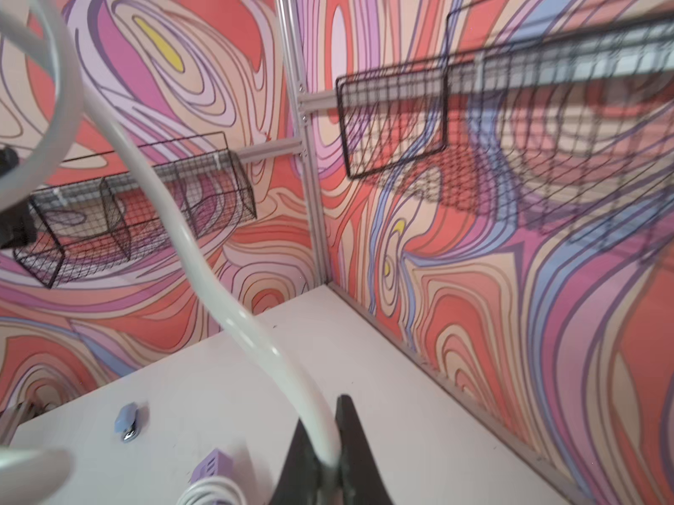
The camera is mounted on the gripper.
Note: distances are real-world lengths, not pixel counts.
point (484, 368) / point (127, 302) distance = 736 mm
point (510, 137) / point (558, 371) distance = 287 mm
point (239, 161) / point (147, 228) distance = 238 mm
